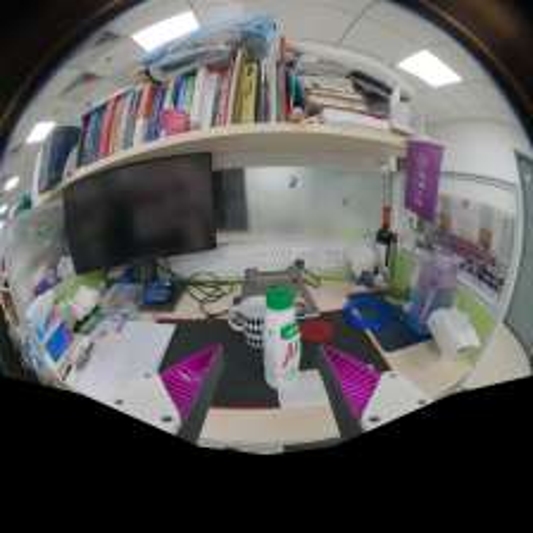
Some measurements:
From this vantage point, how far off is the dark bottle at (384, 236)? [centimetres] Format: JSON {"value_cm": 66.9}
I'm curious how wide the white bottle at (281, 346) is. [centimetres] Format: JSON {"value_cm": 5.7}
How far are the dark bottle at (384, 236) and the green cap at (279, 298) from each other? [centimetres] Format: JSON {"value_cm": 56.9}
